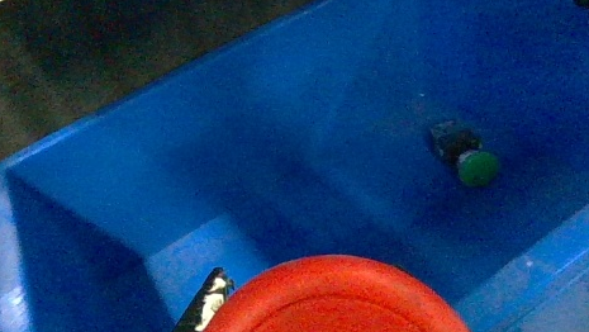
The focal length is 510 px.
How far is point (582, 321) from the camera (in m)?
0.30
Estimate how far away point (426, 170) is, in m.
0.52
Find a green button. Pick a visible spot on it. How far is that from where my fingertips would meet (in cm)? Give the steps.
Where the fingertips would meet: pixel (306, 284), depth ≈ 10.0 cm
Green button: pixel (476, 164), depth ≈ 46.9 cm
Ahead = object depth - fingertip depth = 46.9 - 10.0 = 36.9 cm
Right of the fingertips ≈ 18.9 cm
Down from the fingertips ≈ -2.7 cm
Distance = √(ahead² + right² + down²) = √(36.9² + 18.9² + (-2.7)²) = 41.5 cm
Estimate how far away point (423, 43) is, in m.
0.56
